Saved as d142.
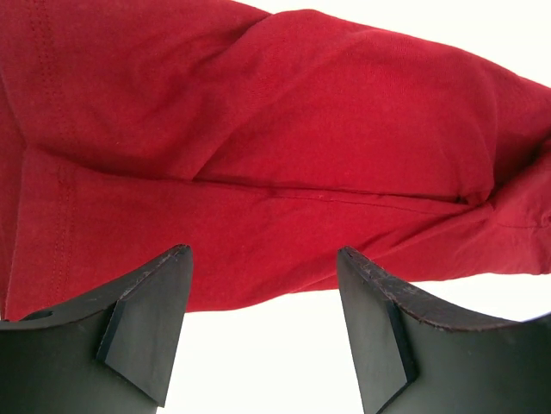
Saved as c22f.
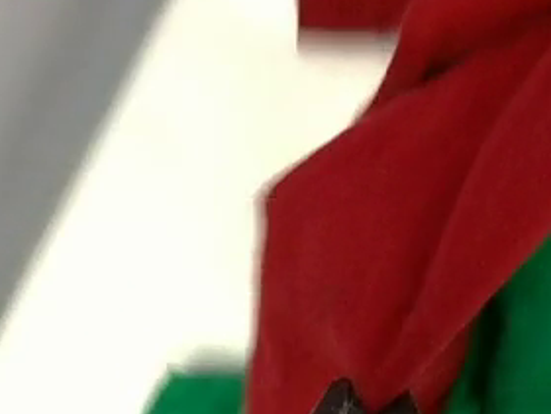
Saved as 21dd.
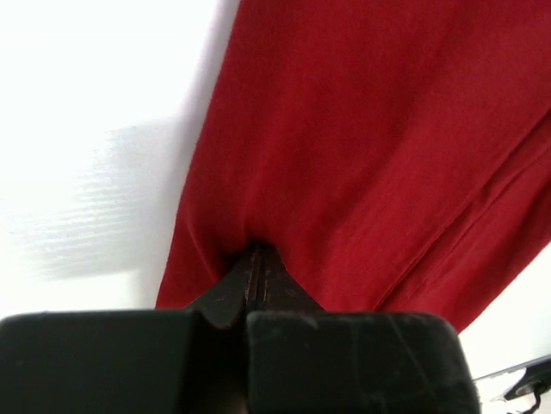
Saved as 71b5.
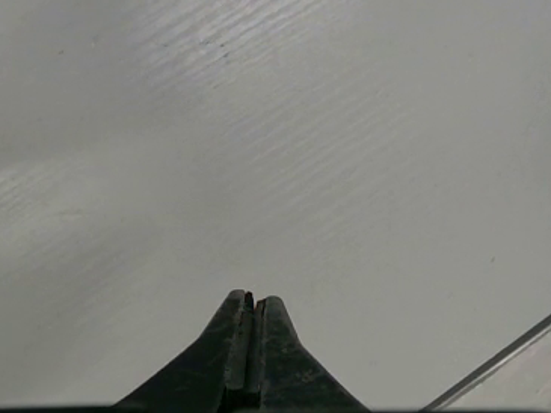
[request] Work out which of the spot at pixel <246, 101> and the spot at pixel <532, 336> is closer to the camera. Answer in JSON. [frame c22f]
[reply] {"estimate": "spot at pixel <532, 336>"}
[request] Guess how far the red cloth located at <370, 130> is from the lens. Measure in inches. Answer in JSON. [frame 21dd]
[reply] {"estimate_in": 5}
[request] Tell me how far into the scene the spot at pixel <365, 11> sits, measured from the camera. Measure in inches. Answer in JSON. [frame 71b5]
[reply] {"estimate_in": 8}
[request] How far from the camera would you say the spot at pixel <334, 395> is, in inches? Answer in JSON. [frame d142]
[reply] {"estimate_in": 15}
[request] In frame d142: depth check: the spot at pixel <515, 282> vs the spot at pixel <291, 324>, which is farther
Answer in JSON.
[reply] {"estimate": "spot at pixel <515, 282>"}
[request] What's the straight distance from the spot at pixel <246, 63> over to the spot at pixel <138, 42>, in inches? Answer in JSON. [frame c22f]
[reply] {"estimate_in": 2}
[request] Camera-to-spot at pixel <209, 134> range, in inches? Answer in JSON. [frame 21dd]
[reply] {"estimate_in": 4}
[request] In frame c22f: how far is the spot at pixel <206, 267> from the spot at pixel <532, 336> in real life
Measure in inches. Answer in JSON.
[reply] {"estimate_in": 6}
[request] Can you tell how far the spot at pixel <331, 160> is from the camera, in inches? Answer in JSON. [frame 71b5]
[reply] {"estimate_in": 9}
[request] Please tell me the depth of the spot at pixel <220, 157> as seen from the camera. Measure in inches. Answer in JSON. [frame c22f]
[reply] {"estimate_in": 12}
